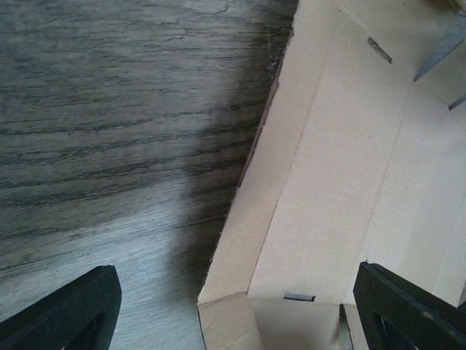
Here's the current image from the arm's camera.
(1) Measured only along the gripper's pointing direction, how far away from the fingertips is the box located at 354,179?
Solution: Roughly 11.1 centimeters ahead of the tips.
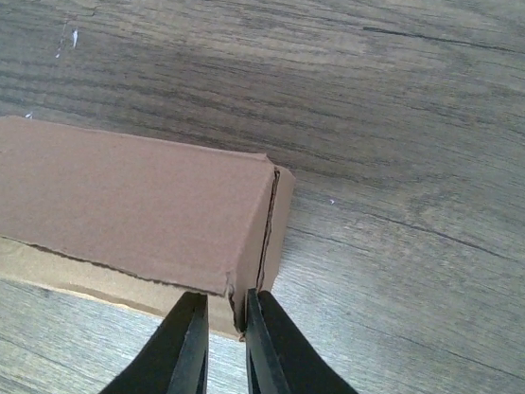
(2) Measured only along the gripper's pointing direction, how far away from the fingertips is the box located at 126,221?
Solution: Roughly 0.9 centimeters ahead of the tips.
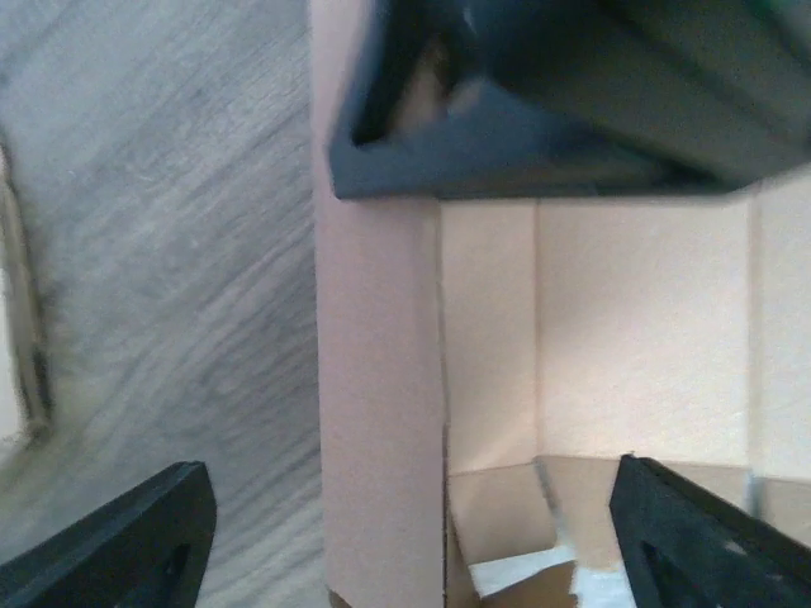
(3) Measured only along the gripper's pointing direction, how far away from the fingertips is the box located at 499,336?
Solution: Roughly 14.8 centimeters ahead of the tips.
